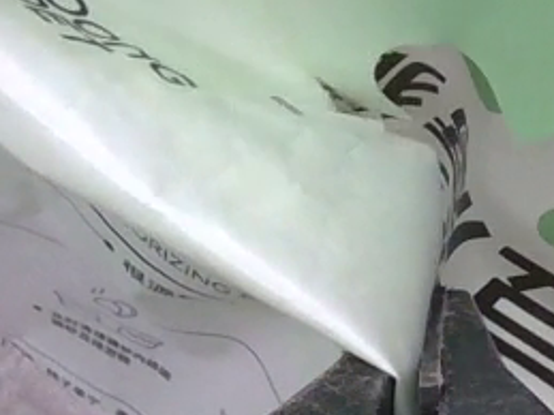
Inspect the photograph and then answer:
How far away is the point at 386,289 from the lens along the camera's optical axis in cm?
12.1

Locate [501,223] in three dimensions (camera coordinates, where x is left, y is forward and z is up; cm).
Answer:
(-4.4, 17.9, -0.3)

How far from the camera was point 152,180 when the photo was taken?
0.408 ft

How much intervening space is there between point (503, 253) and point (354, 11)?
2.11 inches

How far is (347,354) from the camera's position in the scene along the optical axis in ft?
0.378

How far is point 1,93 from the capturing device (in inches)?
5.23

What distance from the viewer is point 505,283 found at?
0.170 metres

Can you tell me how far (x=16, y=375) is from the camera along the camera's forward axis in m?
0.352

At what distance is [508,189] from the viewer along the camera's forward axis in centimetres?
18.2

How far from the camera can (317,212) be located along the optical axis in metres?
0.123

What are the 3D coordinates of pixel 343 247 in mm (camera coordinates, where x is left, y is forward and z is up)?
(-9, 121, -5)

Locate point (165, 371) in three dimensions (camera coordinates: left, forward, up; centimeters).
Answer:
(2.0, 18.7, -3.1)

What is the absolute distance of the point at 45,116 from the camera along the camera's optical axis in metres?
0.130
